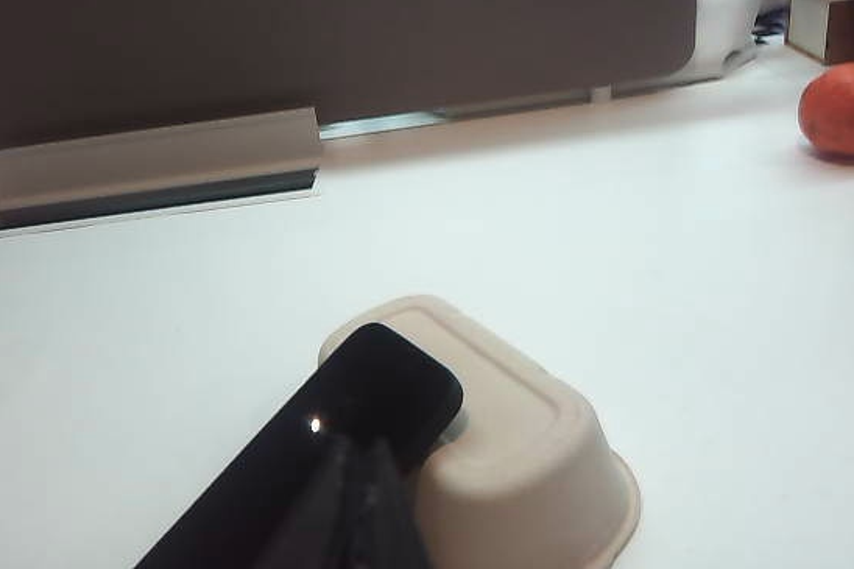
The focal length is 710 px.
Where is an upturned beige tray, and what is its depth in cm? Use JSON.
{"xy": [522, 446], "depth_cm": 30.6}
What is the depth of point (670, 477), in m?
0.345
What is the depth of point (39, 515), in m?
0.376
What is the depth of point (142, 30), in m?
0.767
